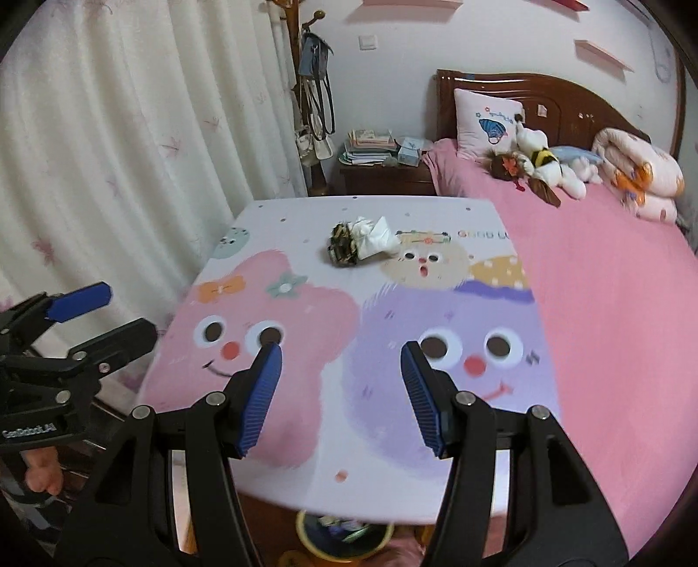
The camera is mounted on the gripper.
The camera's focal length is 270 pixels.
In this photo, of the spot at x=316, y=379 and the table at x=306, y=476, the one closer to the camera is the table at x=306, y=476.
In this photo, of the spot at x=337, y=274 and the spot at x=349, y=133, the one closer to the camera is the spot at x=337, y=274.
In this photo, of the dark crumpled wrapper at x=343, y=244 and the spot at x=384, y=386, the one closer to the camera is the spot at x=384, y=386.
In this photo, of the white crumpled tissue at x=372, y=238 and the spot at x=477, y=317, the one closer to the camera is the spot at x=477, y=317.
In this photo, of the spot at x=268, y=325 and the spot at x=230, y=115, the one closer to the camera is the spot at x=268, y=325.
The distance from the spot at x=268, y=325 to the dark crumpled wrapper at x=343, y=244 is 189 mm.
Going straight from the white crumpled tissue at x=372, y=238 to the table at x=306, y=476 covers 374 mm.
